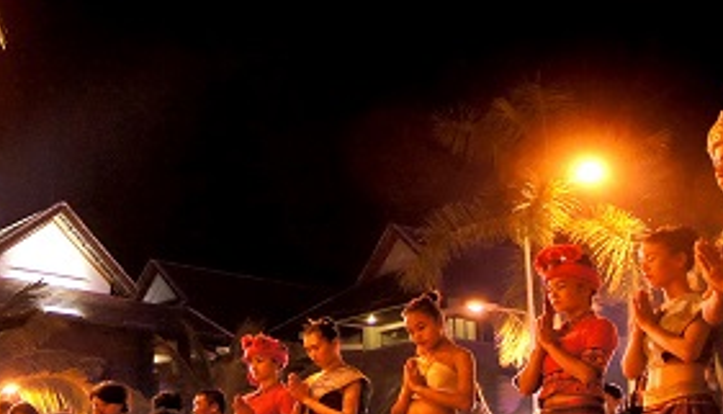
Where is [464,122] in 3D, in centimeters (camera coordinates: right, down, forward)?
(187, -158, 1953)

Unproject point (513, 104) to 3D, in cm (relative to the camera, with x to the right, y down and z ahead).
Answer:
(270, -187, 1913)

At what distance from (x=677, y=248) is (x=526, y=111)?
13.5 m

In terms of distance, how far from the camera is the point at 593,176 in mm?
16534

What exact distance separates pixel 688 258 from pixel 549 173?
13.2m

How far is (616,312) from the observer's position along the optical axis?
2891 centimetres

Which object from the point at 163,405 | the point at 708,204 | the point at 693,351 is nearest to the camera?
the point at 693,351

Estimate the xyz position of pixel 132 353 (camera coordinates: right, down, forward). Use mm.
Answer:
(-6837, 4345, 31235)

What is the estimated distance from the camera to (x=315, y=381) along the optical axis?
749cm

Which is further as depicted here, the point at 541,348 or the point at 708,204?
the point at 708,204

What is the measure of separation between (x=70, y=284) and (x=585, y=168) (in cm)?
1928

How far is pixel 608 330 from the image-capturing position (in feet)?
20.0

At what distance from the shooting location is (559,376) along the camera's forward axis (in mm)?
5981

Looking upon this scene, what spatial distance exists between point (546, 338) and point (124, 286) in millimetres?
28010

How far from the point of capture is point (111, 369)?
30.5m

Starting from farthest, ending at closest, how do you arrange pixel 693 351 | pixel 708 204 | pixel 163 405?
1. pixel 708 204
2. pixel 163 405
3. pixel 693 351

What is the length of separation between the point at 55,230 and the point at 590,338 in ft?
91.2

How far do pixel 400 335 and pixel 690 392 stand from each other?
1164 inches

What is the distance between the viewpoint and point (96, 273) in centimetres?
3220

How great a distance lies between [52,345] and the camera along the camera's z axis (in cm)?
2920

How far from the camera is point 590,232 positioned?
18215 millimetres

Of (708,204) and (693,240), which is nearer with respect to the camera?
(693,240)

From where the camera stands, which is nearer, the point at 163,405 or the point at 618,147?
the point at 163,405
